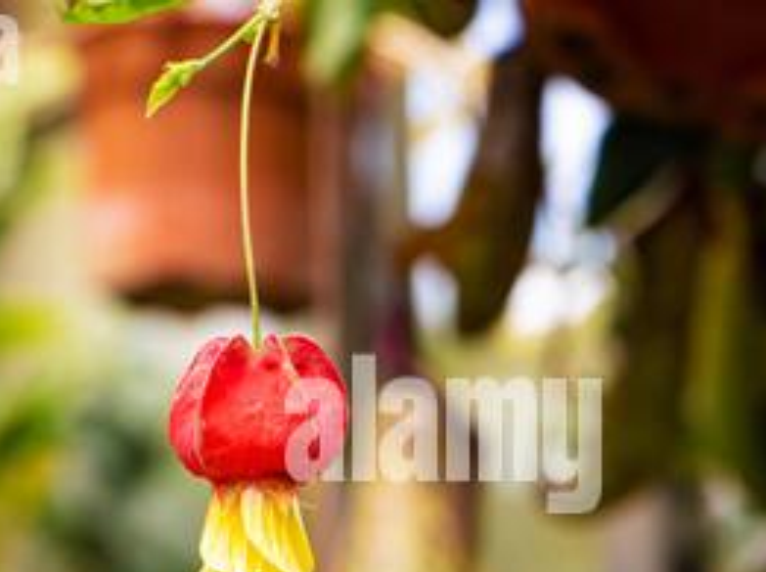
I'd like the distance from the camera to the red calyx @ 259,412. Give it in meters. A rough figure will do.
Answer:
0.41 m.
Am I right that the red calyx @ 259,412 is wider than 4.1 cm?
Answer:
No.
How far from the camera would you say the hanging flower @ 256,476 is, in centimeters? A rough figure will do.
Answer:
41 cm.
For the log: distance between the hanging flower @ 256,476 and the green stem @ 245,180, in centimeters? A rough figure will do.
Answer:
4 cm.
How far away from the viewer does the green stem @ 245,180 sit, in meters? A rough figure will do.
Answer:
0.41 m.
